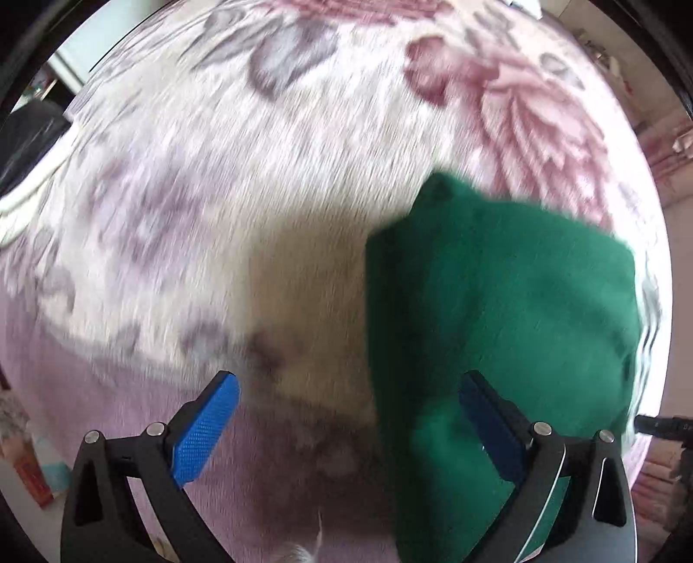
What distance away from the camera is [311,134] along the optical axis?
0.714ft

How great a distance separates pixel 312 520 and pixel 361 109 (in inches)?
15.50

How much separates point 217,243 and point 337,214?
0.101 m

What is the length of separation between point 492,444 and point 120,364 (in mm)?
282

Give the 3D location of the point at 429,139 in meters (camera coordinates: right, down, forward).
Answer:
(0.084, -0.152, 0.225)

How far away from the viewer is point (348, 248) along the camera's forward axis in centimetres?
20.4

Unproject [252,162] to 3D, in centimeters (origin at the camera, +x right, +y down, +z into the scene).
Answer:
(-8.4, -11.7, 21.0)

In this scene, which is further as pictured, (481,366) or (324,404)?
(324,404)

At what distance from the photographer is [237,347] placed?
0.617ft

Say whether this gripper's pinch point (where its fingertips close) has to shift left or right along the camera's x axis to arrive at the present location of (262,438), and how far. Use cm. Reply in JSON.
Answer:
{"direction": "left", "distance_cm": 6.4}

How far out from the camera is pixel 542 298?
4.45 inches

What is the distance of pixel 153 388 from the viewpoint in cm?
17.8

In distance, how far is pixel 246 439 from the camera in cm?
17.9

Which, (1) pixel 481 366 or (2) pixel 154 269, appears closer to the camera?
(1) pixel 481 366

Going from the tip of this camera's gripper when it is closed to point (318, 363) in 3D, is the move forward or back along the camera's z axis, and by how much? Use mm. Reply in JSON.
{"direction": "forward", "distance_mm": 60}

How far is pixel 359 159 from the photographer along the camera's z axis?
0.216m

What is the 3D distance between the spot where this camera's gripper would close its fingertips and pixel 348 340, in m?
0.064

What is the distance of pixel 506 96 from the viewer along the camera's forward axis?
25.2 cm

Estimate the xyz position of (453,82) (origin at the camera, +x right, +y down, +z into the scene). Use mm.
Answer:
(139, -272, 245)

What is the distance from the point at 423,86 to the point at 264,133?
0.642ft

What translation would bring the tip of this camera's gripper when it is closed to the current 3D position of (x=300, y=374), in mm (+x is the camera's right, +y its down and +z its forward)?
(-33, 25, 58)

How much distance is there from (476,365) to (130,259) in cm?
28.3

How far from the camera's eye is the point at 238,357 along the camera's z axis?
18.7 cm

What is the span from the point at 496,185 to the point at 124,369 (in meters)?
0.401
